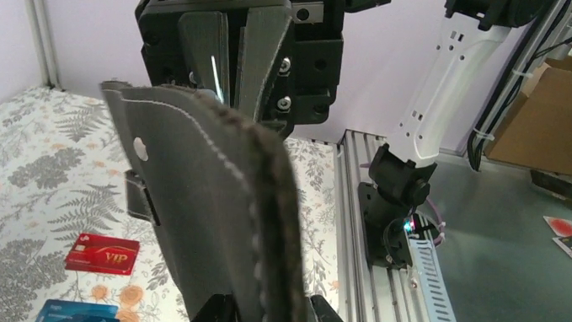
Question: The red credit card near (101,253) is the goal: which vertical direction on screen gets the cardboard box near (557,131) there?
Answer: down

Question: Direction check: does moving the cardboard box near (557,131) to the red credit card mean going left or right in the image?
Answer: left

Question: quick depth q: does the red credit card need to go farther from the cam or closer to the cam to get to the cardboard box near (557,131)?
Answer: farther

